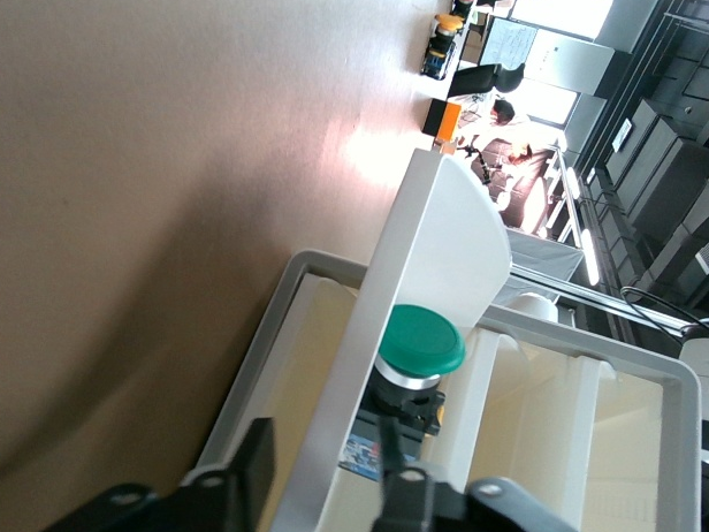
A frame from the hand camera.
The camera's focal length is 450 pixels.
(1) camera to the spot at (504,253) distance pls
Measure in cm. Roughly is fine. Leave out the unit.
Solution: 24
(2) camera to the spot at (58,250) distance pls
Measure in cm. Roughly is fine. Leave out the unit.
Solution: 12
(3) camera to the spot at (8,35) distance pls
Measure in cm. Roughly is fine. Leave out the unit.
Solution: 9
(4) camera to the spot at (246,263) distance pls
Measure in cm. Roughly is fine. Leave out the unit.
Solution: 25
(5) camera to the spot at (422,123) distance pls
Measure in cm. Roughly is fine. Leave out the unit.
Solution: 96
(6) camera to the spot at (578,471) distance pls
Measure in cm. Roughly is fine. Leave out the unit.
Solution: 27
